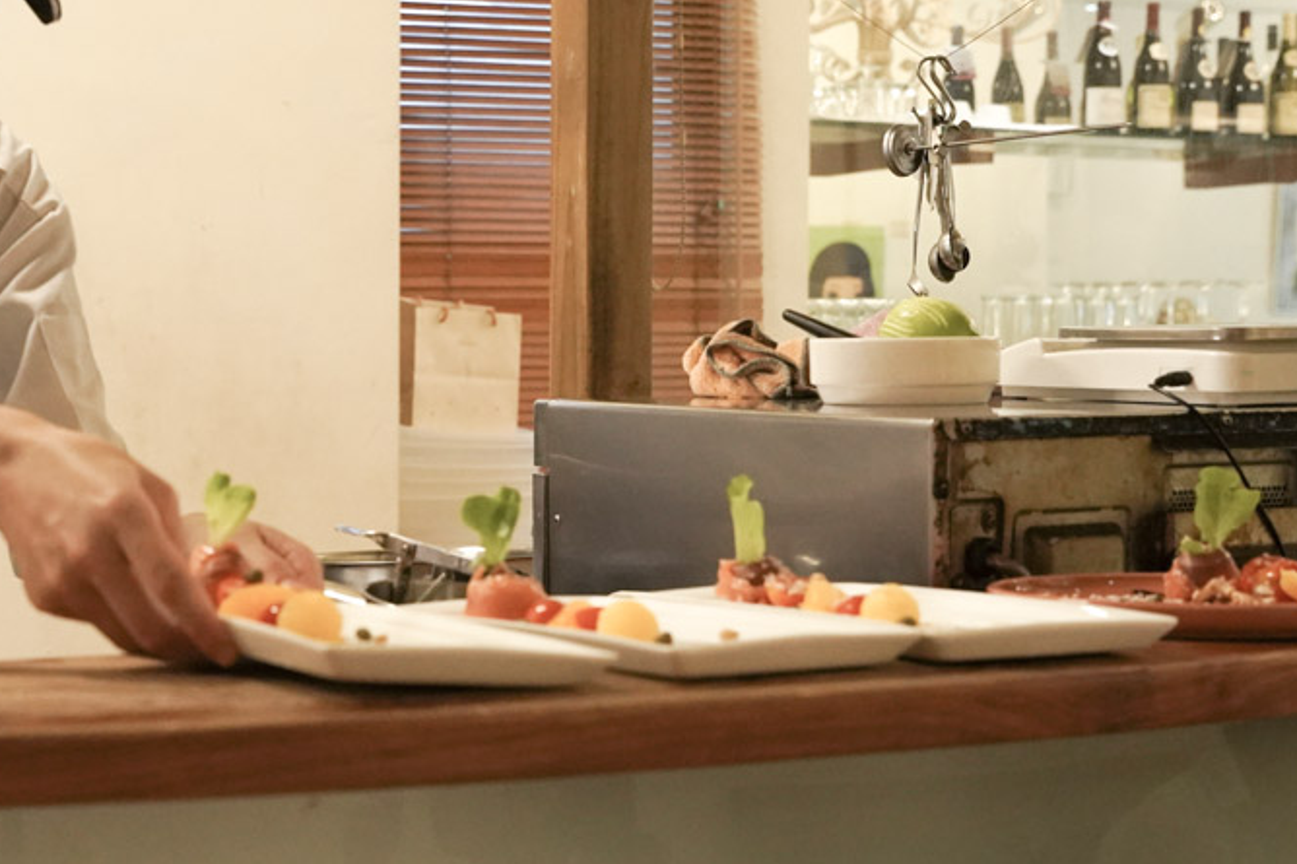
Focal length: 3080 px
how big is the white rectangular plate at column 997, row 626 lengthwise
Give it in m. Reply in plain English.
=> Lengthwise, the white rectangular plate at column 997, row 626 comes in at around 0.31 meters.
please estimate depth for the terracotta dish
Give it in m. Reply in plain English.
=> The terracotta dish appears at a camera distance of 1.96 meters.
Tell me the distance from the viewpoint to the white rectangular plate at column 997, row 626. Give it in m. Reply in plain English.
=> The picture puts the white rectangular plate at column 997, row 626 at a depth of 1.84 meters.
